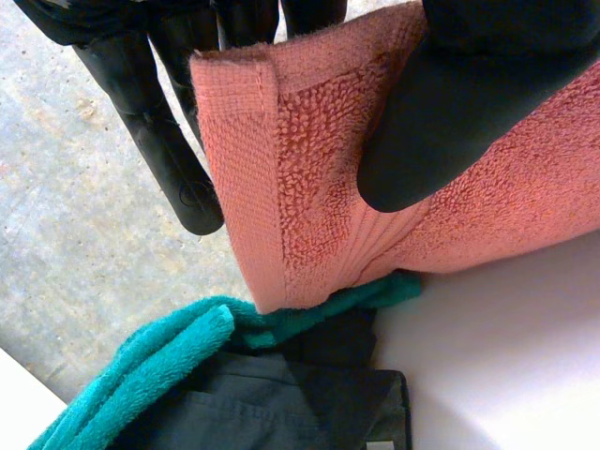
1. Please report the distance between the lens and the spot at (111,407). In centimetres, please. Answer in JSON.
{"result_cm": 21.4}
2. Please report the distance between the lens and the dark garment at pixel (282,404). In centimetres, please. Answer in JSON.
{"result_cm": 25.4}
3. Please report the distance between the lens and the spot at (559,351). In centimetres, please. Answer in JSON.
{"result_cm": 21.0}
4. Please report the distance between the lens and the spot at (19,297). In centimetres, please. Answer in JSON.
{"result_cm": 54.7}
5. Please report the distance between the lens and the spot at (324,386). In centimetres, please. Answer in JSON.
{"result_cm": 26.0}
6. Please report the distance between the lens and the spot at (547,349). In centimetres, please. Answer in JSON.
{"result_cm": 21.5}
